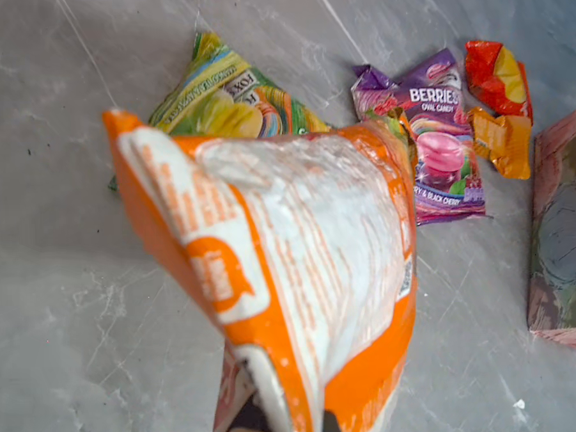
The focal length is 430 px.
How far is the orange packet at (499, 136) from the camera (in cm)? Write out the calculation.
True span ≈ 5.8 cm
Endpoints: (499, 173), (500, 117)
Apparent span = √((500 − 499)² + (173 − 117)²) = 56 px
Distance = focal length × true span ÷ apparent span = 430 × 5.8 ÷ 56 = 44.5 cm
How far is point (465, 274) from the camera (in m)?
0.395
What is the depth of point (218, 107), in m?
0.308
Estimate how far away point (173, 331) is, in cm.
27.9
